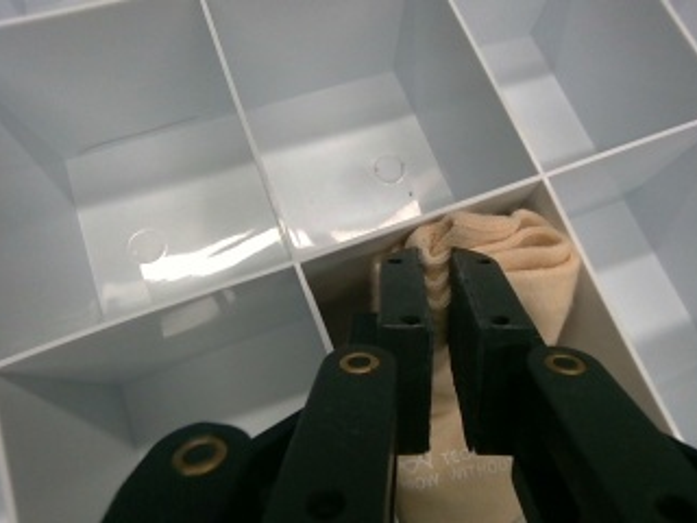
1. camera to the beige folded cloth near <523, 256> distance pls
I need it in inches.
Roughly 3.6 inches from the viewpoint.
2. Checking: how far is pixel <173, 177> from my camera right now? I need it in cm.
Roughly 16.6 centimeters.
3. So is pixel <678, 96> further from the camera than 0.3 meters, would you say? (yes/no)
No
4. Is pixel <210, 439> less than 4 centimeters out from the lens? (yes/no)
No
